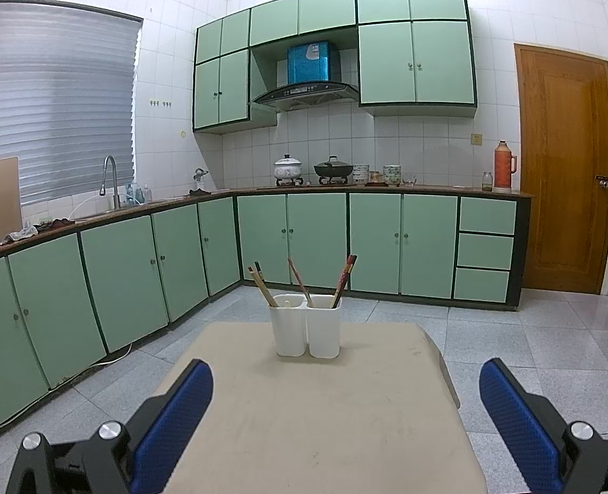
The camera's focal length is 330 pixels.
the point at <547, 127> camera depth:
6.1 feet
cloth-covered table pixel:
<324, 446>
white two-compartment utensil holder visible:
Yes
